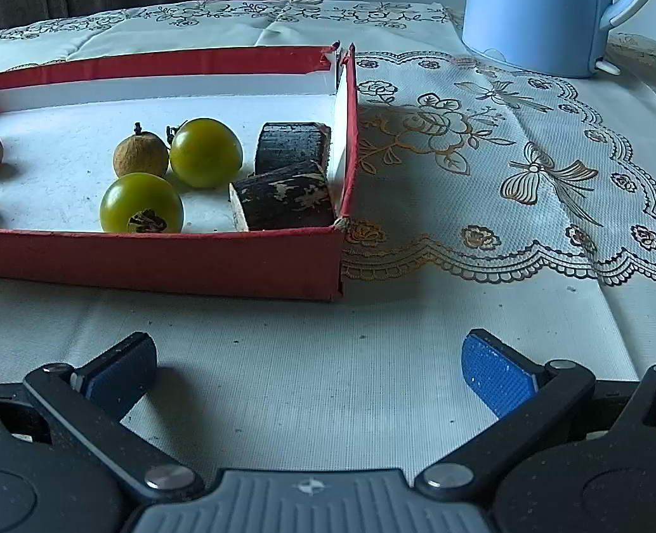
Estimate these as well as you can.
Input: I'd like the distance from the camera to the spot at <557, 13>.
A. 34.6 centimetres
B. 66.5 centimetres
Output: A. 34.6 centimetres
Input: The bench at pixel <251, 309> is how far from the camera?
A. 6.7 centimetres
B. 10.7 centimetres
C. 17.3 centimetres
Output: C. 17.3 centimetres
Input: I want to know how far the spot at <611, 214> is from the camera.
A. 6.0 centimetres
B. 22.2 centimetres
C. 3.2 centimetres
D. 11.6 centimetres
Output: B. 22.2 centimetres
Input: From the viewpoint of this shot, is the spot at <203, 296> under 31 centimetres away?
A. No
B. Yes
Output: B. Yes
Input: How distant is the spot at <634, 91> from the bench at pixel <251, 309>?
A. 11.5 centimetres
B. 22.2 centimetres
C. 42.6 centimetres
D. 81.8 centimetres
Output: C. 42.6 centimetres
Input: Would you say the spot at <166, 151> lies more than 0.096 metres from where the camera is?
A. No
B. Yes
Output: B. Yes
